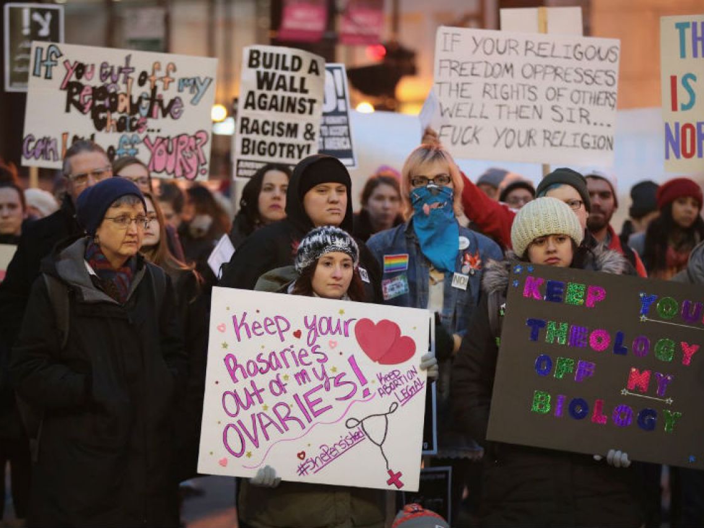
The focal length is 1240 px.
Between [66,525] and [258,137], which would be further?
[258,137]

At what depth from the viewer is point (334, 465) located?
4679 millimetres

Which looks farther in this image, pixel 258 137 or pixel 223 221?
pixel 223 221

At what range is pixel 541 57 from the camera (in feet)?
24.3

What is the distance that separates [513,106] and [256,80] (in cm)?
178

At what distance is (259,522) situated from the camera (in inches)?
190

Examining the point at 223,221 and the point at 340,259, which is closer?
the point at 340,259

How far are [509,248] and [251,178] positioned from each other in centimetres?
171

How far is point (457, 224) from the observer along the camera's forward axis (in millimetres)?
5940

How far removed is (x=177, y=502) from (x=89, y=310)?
3.02 ft

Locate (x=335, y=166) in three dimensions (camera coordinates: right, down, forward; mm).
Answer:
(-75, -434, 5535)

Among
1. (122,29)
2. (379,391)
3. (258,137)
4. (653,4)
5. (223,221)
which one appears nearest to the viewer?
(379,391)

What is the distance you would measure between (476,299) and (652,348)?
1.32 metres

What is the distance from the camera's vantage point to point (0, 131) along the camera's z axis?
19578mm

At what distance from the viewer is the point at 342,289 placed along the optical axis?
16.1 feet

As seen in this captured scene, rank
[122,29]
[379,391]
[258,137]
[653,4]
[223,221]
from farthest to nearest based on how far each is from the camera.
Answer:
[122,29] → [653,4] → [223,221] → [258,137] → [379,391]

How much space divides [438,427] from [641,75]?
10.8 metres

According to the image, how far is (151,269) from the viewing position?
526 cm

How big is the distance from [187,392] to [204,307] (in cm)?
61

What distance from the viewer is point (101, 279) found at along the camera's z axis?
199 inches

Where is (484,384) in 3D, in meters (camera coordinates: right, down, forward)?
(0.52, 0.47, 4.88)

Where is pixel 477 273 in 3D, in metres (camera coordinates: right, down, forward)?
(0.59, 0.05, 5.87)

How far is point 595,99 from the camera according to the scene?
7.43m
